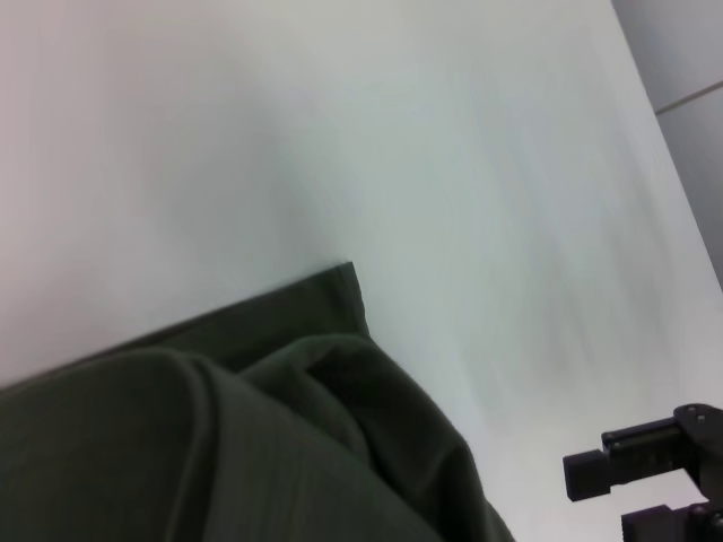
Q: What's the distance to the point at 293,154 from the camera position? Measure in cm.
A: It's 34.5 centimetres away.
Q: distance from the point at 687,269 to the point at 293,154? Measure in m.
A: That's roughly 0.399 metres.
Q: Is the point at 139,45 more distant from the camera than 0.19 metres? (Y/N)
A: Y
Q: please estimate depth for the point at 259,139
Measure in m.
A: That's 0.334 metres.
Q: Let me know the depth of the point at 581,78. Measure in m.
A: The camera is 0.553 metres from the point at 581,78.
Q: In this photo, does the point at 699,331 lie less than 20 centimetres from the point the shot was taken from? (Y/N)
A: N
